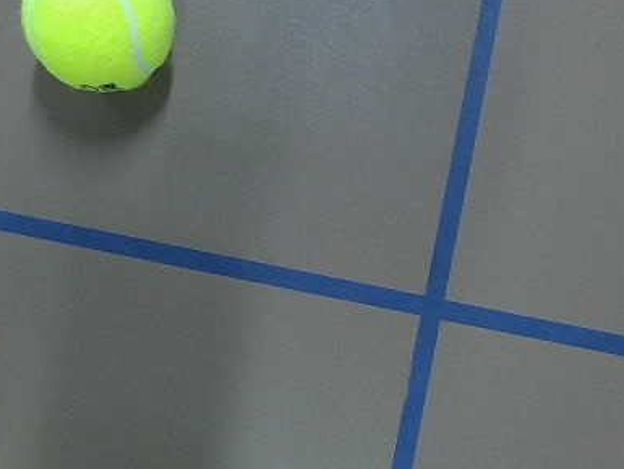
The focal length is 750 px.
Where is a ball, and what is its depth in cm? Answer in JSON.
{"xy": [96, 13], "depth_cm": 32.0}
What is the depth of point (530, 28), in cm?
38.1
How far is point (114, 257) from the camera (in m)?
0.377
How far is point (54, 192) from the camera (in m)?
0.379
